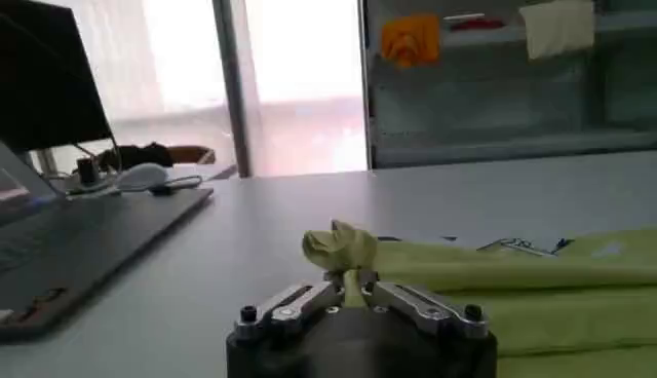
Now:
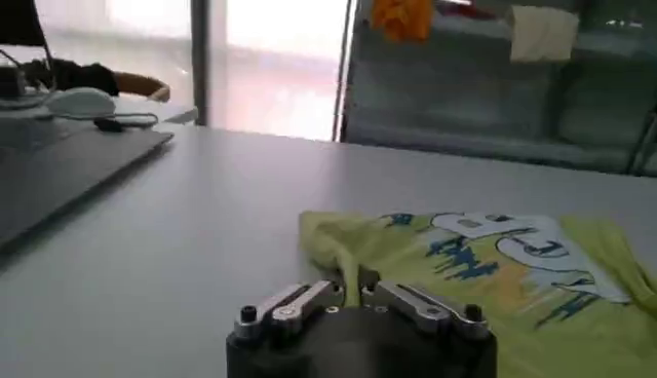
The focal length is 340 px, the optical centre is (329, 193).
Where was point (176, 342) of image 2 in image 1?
[217, 349]
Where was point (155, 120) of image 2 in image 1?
[199, 180]
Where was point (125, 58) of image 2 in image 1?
[177, 132]
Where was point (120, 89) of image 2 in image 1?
[174, 161]
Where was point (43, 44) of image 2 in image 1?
[110, 135]
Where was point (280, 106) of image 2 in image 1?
[316, 148]
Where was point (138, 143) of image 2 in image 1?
[185, 201]
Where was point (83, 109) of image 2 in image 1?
[143, 181]
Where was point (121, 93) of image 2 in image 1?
[175, 164]
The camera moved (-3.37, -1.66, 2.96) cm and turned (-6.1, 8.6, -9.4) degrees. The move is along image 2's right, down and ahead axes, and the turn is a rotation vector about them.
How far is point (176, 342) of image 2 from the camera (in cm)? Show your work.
Match in image 1: (217, 349)
Lens distortion: small
Without the rotation = (217, 349) rotated by (6.1, -8.6, 9.4) degrees = (141, 291)
Disparity in y = 291 − 342 = -51 px
Pixels from centre = 291 − 193 = 98 px
Depth = (focal length × move down − pixels from centre × move ahead) ÷ disparity = (340 × (-1.66) − 98 × 2.96) ÷ (-51) = (-564.4 − 290.08) ÷ (-51) = -854.48 ÷ (-51) = 16.8 cm
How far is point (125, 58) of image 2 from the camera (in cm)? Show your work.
Match in image 1: (177, 132)
Lens distortion: small
Without the rotation = (177, 132) rotated by (6.1, -8.6, 9.4) degrees = (122, 55)
Disparity in x = 122 − 125 = -3 px, too small to triangulate
Depth by eye ≈ 166.6 cm
